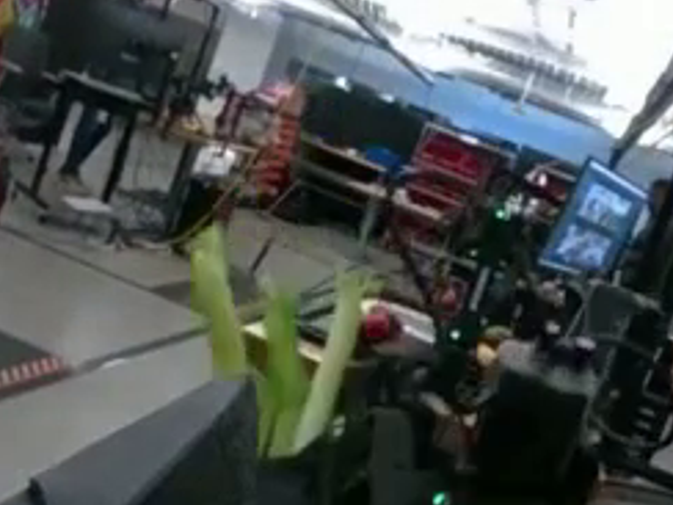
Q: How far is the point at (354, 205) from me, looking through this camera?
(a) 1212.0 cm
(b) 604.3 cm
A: b
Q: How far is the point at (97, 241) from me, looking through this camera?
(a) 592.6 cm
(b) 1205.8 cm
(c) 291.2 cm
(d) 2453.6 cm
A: a
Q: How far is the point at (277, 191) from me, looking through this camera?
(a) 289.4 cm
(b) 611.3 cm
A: b
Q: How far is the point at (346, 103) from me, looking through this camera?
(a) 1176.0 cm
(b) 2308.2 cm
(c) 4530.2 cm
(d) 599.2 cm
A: d
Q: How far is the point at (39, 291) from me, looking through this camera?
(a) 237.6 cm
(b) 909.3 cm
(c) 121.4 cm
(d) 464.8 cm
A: d
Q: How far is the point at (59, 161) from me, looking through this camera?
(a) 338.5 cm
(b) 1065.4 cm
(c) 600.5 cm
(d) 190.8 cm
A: c
